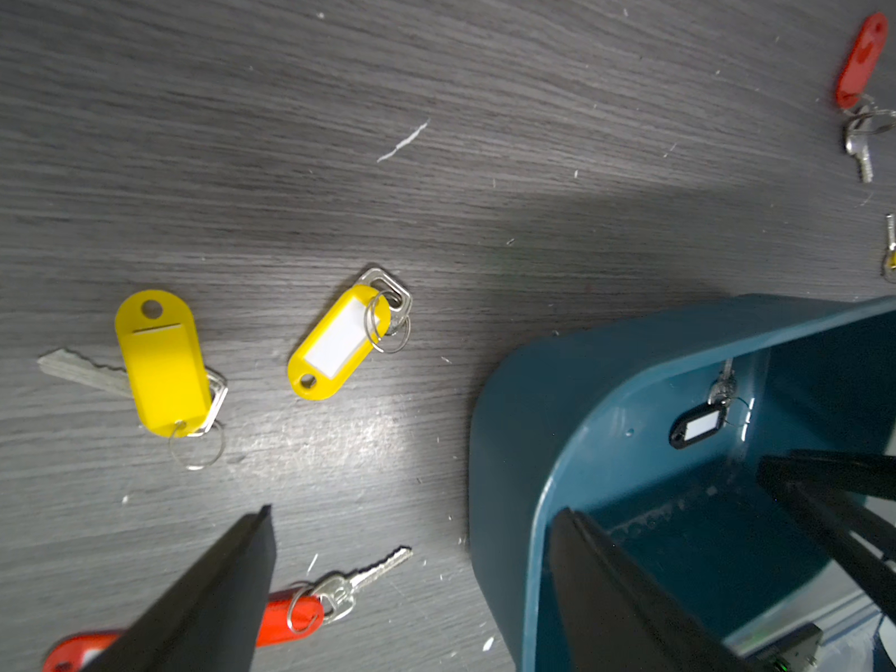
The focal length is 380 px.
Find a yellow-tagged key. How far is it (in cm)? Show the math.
Position in the image: (155, 320)
Edge pixels: (145, 291), (184, 436)
Span in the image = sqrt((184 - 145)^2 + (436 - 291)^2) = 150 px
Physical span: about 4.9 cm
Depth = focal length * physical span / span in the image = 380 * 4.9 / 150 = 12.4 cm
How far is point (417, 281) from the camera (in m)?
0.15
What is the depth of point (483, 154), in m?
0.15
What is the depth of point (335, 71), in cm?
12.6
